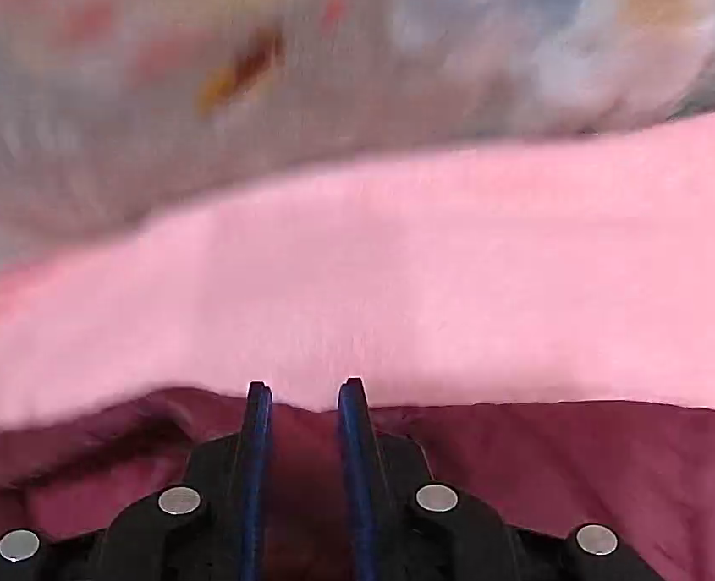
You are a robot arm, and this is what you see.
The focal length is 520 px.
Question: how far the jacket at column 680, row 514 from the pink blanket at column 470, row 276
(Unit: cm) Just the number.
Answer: 11.5

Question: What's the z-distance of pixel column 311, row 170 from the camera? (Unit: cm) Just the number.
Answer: 25.1

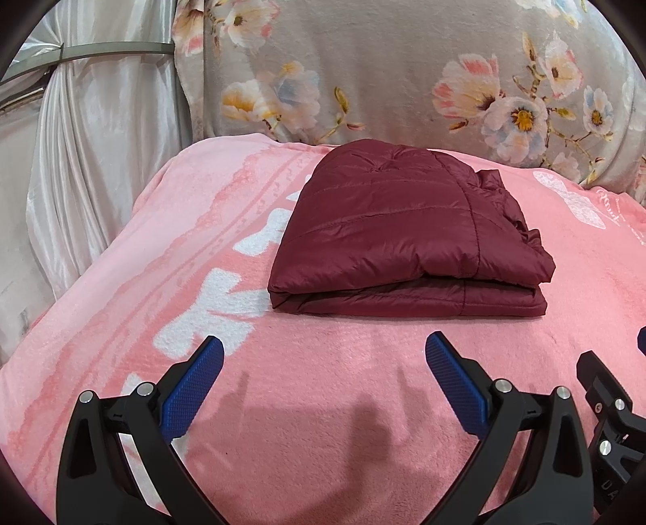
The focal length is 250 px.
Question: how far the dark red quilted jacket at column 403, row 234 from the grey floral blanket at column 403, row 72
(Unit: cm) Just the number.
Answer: 48.2

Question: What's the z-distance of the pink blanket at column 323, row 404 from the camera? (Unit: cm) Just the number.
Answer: 14.0

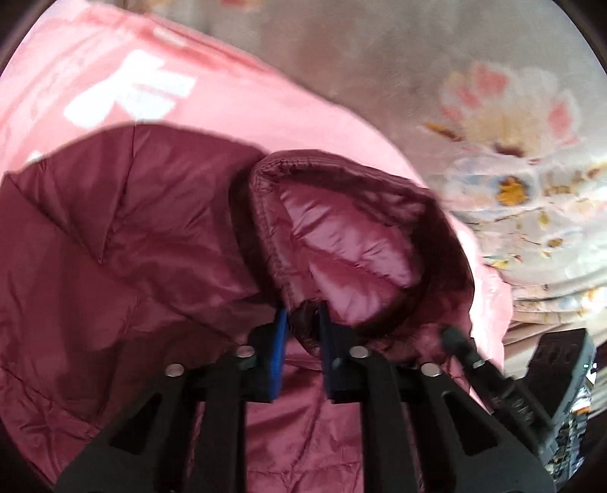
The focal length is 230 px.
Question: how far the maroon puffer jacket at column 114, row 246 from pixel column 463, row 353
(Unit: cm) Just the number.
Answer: 23.6

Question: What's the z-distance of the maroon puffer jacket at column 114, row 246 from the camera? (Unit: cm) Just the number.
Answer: 9.0

